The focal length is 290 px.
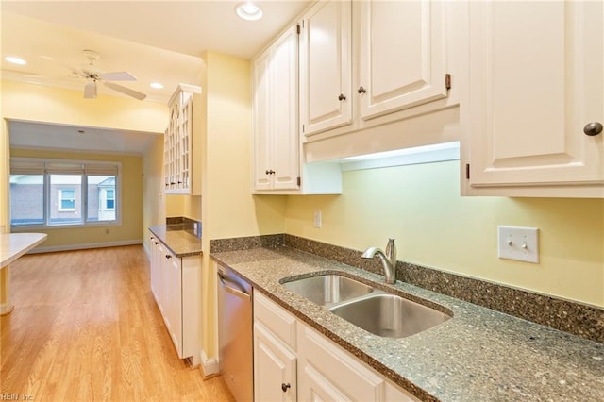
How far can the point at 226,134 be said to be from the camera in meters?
2.09

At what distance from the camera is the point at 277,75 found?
1.81 metres

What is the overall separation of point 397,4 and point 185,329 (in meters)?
2.31

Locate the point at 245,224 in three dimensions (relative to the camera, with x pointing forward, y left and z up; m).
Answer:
(2.19, 0.42, -0.17)

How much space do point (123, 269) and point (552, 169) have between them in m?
5.92

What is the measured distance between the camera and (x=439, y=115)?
97cm

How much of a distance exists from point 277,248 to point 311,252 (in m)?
0.32

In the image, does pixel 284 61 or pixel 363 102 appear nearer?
pixel 363 102

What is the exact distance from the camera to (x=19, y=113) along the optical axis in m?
3.20

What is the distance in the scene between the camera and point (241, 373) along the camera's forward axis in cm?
165

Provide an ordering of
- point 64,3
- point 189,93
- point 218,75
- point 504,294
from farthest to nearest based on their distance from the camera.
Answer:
point 189,93, point 218,75, point 64,3, point 504,294

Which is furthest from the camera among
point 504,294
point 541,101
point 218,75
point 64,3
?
point 218,75

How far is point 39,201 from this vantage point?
21.8 ft

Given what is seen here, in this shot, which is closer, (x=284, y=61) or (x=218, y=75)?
(x=284, y=61)

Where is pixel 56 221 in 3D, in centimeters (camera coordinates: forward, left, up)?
(684, 581, -48)

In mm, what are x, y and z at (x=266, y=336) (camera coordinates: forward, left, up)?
(1372, 168, -642)

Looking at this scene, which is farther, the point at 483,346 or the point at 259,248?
the point at 259,248

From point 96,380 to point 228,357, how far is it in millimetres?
1063

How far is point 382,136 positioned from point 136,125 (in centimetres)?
378

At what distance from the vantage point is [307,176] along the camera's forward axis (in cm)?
165

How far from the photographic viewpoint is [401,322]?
1289mm

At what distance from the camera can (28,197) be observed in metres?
6.57

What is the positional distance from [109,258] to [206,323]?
510 centimetres
